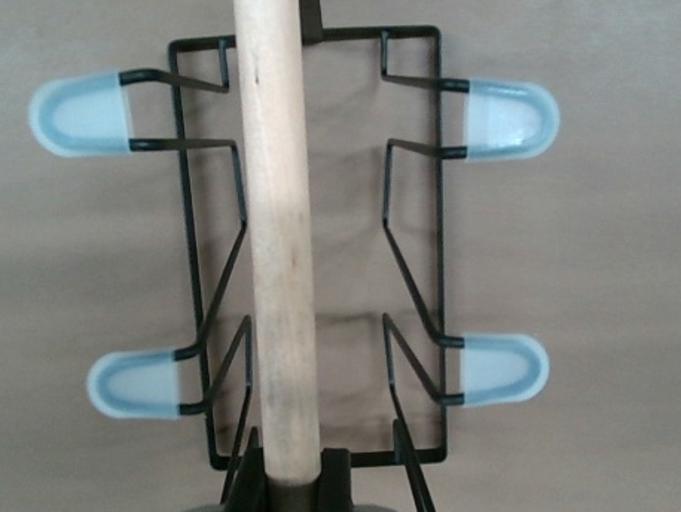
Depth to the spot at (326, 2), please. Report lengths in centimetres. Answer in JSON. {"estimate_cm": 28.1}
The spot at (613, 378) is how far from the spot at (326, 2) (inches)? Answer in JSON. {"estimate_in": 9.9}
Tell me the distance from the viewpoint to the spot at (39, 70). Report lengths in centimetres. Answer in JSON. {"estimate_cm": 28.8}
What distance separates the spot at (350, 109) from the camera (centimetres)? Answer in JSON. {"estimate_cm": 29.0}
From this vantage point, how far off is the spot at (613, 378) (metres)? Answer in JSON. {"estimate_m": 0.318}
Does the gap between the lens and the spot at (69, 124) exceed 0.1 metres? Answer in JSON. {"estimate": true}
